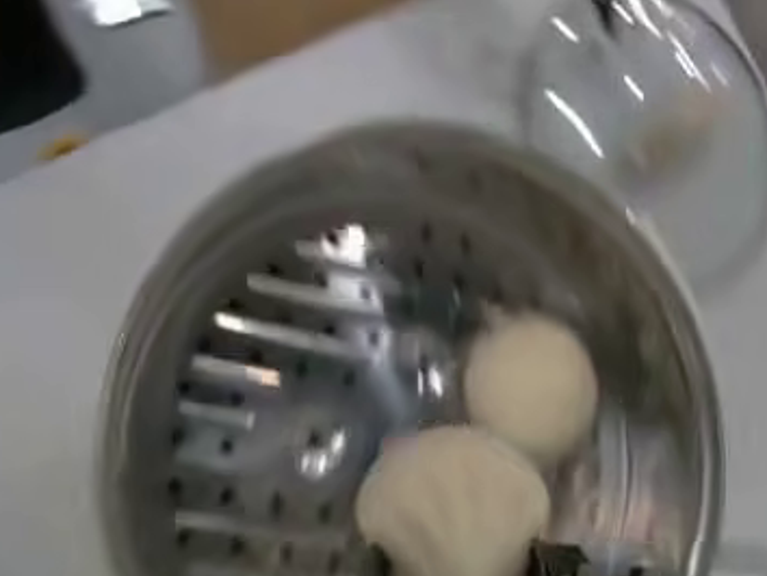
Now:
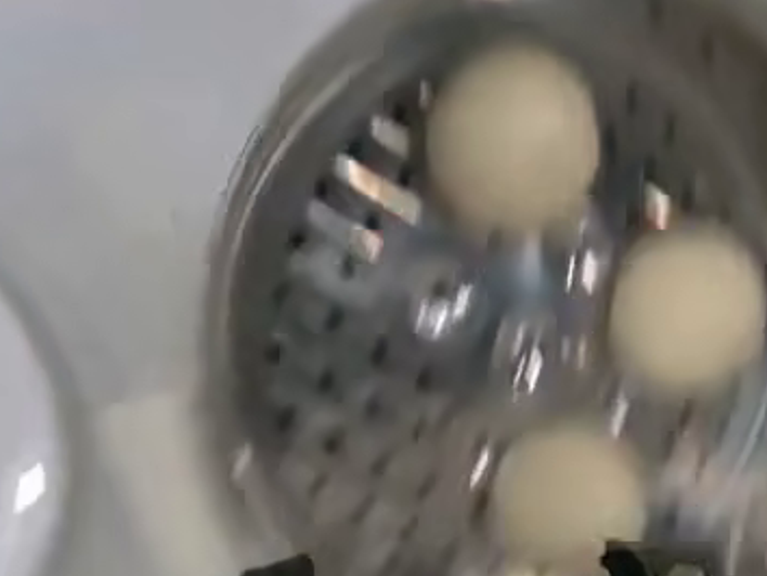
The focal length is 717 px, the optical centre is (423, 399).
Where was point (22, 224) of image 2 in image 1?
out of view
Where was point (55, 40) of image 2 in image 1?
out of view
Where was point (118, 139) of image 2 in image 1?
out of view
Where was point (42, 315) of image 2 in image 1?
out of view
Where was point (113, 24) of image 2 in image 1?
out of view
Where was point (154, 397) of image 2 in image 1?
out of view
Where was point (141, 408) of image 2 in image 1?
out of view
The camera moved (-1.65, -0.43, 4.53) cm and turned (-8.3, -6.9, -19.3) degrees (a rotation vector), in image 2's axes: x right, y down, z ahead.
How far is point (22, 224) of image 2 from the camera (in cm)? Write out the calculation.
In image 1: out of view, so can't triangulate
Estimated depth: about 40.6 cm
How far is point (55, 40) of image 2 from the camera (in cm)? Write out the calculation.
In image 1: out of view, so can't triangulate
Estimated depth: about 39.4 cm
